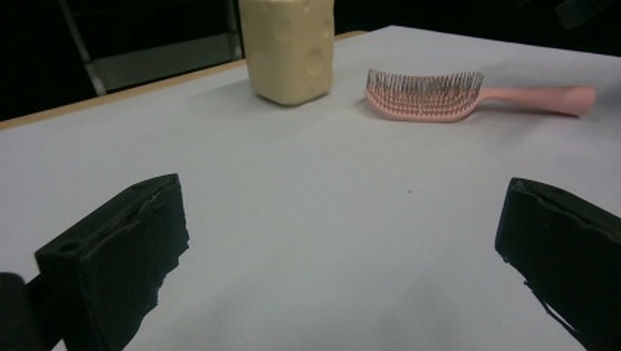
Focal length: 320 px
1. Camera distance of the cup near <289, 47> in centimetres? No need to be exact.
The cup near <289, 47> lies at roughly 33 centimeters from the camera.
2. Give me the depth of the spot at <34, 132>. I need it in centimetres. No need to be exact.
The spot at <34, 132> lies at roughly 34 centimeters from the camera.
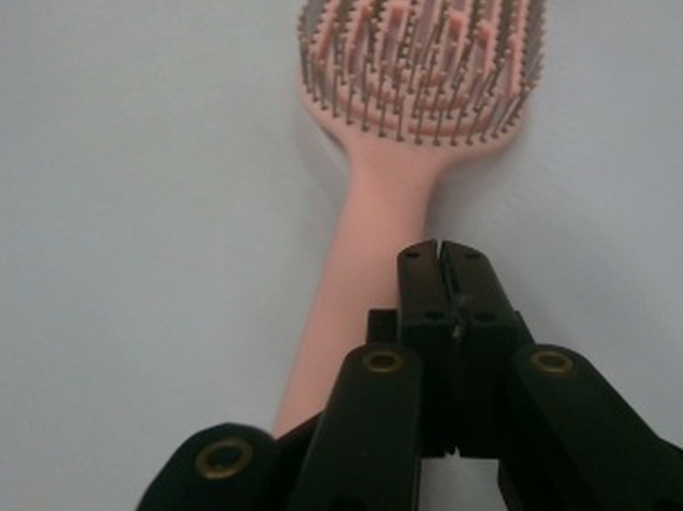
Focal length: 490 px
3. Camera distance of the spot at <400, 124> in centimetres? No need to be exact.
The spot at <400, 124> lies at roughly 13 centimeters from the camera.
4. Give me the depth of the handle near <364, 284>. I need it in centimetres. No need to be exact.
The handle near <364, 284> lies at roughly 10 centimeters from the camera.
